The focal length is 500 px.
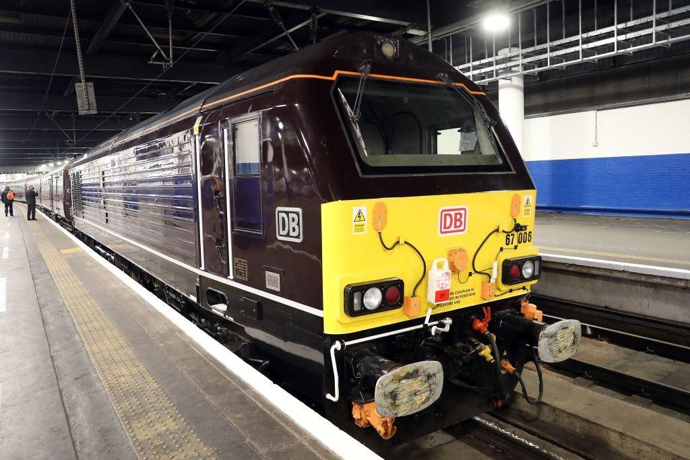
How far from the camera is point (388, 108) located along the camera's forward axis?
12.6 feet

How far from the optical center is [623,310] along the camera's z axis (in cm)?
695

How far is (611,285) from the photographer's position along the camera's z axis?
7.07m

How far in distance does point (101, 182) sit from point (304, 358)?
8175 mm

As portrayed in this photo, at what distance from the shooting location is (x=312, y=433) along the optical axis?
278 centimetres

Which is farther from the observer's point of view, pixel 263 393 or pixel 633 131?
pixel 633 131

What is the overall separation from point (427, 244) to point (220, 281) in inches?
76.1

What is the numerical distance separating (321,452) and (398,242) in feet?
4.40

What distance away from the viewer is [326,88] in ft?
11.1

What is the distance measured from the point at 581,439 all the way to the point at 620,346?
2739mm

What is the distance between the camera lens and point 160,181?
5.80 metres

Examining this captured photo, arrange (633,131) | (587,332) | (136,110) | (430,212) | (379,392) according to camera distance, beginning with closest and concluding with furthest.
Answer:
(379,392) → (430,212) → (587,332) → (633,131) → (136,110)

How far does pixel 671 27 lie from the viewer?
9.71 m

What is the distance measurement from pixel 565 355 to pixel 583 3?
37.1ft

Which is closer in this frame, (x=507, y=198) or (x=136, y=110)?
(x=507, y=198)

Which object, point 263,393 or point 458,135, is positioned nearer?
point 263,393

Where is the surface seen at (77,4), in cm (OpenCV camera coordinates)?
(-534, -450, 1003)

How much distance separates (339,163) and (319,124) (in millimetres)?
303

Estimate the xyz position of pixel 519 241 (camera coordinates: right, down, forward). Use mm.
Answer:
(1397, 92, 4035)

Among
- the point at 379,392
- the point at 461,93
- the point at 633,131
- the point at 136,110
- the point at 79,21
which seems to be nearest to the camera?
the point at 379,392

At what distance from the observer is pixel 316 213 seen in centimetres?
312

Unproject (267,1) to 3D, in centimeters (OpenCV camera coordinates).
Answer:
(-122, -357, 786)

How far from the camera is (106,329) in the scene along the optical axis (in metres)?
4.73
